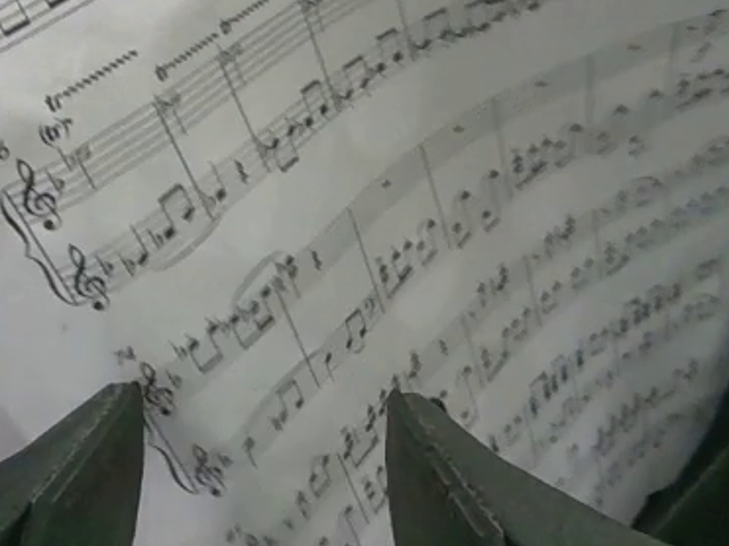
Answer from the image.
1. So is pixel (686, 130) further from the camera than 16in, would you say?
No
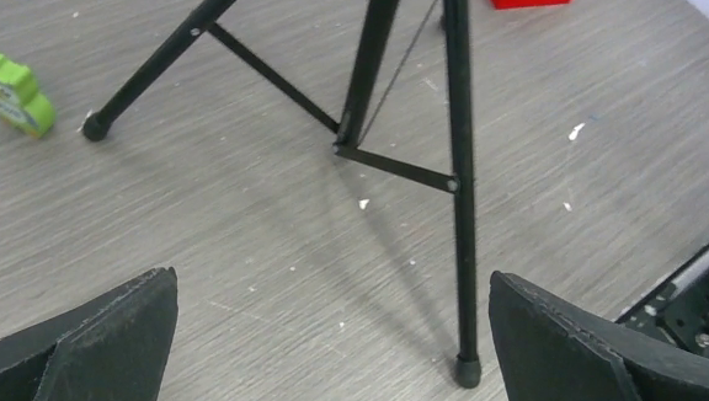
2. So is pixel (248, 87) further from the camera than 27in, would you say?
No
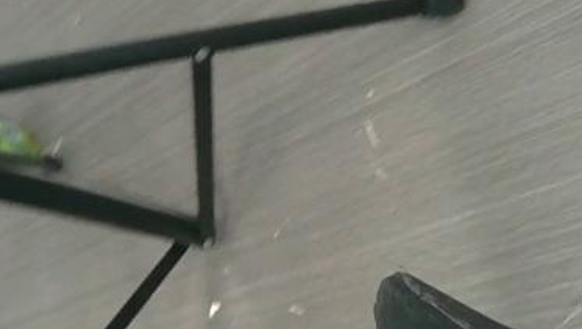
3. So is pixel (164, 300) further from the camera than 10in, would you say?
Yes
